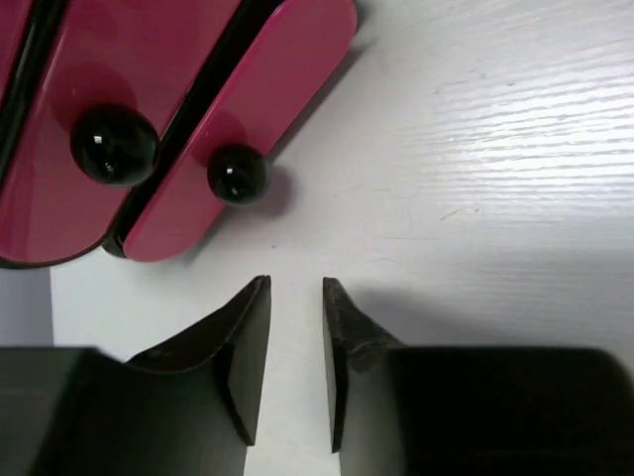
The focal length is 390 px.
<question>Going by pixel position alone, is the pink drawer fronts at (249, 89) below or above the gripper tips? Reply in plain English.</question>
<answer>In the image, the pink drawer fronts at (249, 89) is above the gripper tips.</answer>
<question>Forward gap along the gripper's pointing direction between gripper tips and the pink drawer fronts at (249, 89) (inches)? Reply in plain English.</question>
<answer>Looking down the gripper's axis, the fingertips are behind the pink drawer fronts at (249, 89) by 2.7 in.</answer>
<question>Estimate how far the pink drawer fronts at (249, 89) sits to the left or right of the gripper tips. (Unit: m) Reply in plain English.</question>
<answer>The arm's lateral step to align the jaws with the pink drawer fronts at (249, 89) is 0.020 m left.</answer>
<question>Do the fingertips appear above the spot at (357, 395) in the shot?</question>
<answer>Yes.</answer>
